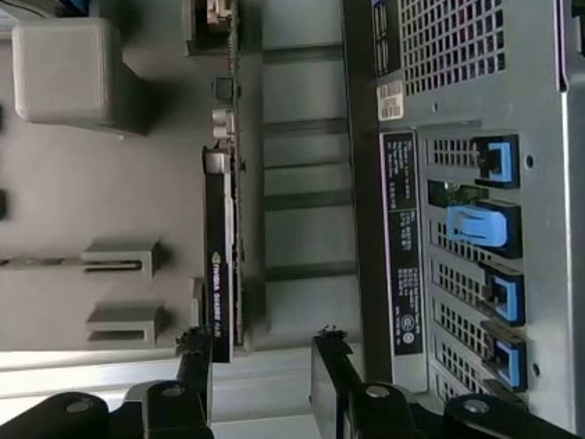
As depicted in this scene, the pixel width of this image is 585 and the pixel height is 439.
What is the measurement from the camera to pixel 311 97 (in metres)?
0.298

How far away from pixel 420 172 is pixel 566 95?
0.500 ft

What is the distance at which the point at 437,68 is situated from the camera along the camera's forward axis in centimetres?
21.6

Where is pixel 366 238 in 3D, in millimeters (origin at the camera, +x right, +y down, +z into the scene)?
(38, 10, 297)

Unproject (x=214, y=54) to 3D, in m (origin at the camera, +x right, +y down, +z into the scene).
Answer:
(-0.041, -0.087, 0.283)

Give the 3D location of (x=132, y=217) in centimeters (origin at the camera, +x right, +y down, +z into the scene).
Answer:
(-8.6, -0.1, 28.9)

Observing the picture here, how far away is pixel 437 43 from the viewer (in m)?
0.209

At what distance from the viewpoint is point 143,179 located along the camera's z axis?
11.29 inches

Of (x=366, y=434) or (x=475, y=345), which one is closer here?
(x=366, y=434)

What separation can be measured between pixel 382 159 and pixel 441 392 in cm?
12.5

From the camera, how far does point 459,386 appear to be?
27.1 centimetres

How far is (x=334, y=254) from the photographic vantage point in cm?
31.1

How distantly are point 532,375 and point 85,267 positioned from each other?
197mm

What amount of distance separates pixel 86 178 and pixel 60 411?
0.208 m

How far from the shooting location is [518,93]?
158mm

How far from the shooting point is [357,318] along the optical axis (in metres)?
0.317

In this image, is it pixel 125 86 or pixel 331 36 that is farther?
pixel 331 36

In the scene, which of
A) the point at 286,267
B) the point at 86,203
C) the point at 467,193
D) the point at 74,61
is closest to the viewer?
the point at 74,61

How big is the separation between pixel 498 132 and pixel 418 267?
0.138 meters

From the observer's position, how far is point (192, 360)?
129 millimetres

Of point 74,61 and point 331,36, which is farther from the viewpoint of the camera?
point 331,36

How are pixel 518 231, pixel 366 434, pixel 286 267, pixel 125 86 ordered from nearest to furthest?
pixel 366 434, pixel 518 231, pixel 125 86, pixel 286 267

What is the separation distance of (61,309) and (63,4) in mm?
160
